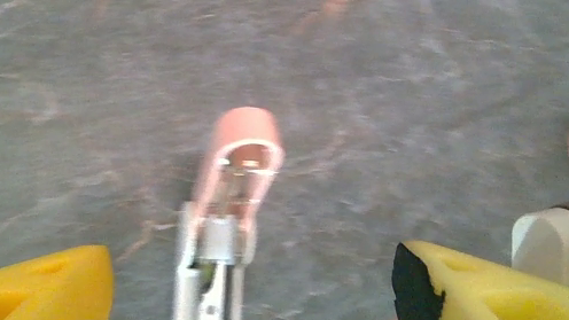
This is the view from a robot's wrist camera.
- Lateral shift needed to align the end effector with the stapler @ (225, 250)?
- 0.010 meters left
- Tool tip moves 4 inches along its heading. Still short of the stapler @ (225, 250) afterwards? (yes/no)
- no
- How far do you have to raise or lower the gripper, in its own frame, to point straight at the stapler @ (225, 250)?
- 0.065 meters down
